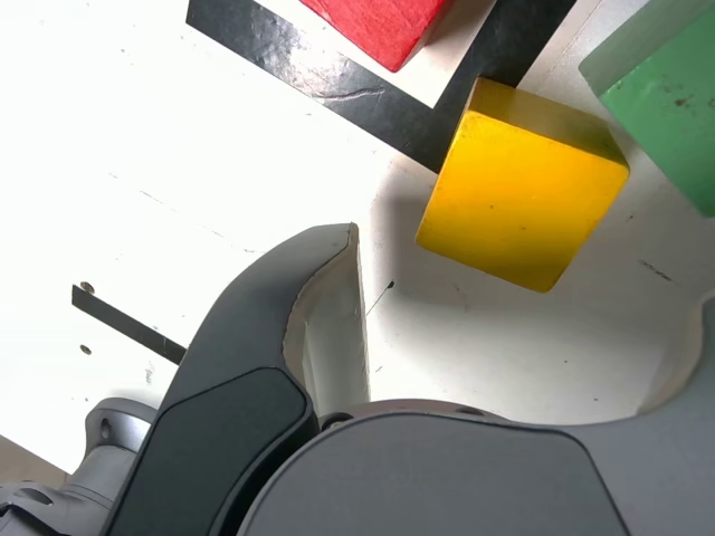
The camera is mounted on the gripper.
How wide does the hand have to open to take the yellow cube at column 522, row 200 (inches)? Leave out the unit.

1.6

